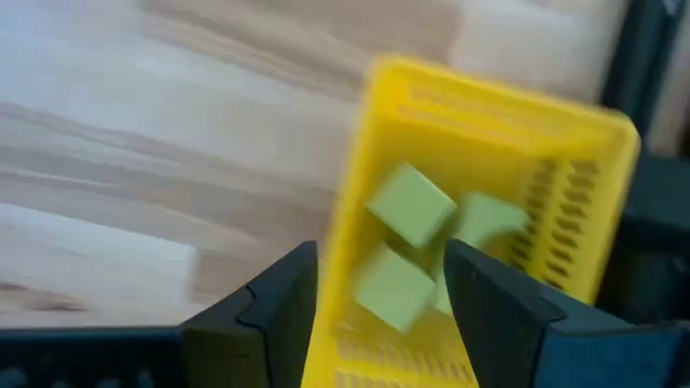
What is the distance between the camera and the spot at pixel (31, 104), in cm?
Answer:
18.5 centimeters.
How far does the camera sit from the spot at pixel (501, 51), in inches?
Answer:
7.6 inches.
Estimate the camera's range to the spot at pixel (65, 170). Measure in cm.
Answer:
18.9 centimeters.
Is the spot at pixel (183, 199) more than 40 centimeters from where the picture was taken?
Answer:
No.
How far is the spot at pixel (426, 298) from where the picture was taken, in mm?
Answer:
165 millimeters.
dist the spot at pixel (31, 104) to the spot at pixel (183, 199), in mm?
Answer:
94 millimeters.
